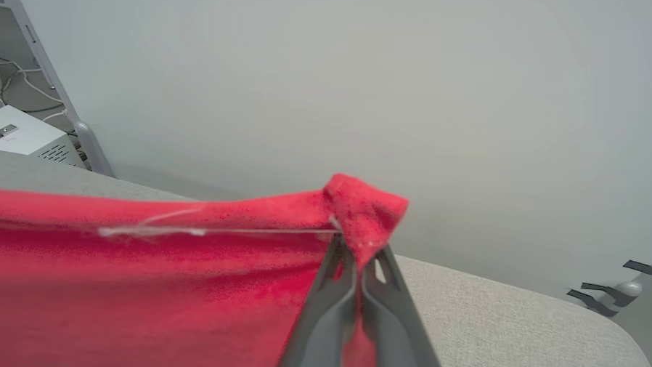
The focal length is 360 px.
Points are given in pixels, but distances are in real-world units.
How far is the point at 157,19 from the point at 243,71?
151mm

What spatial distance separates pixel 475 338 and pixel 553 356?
89mm

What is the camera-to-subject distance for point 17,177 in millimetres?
508

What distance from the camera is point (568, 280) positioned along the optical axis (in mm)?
632

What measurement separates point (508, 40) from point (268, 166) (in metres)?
0.456

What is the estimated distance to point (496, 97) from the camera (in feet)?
1.539

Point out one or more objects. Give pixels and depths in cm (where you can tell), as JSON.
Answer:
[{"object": "table", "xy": [522, 349], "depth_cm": 36.7}, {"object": "garment", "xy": [102, 284]}]

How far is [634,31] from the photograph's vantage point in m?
0.370

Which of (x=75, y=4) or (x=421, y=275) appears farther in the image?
(x=75, y=4)

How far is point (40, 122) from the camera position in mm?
933

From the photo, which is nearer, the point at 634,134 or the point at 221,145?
the point at 634,134

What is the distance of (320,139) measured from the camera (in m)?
0.615

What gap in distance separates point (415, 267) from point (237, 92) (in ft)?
1.321

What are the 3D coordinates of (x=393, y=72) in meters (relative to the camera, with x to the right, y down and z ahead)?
(0.094, -0.153, 0.495)

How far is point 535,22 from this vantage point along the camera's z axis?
0.400m

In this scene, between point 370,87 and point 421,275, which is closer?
point 421,275

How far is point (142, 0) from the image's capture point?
0.556 metres

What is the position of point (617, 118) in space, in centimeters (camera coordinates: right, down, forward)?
(37.3, -8.3, 43.1)
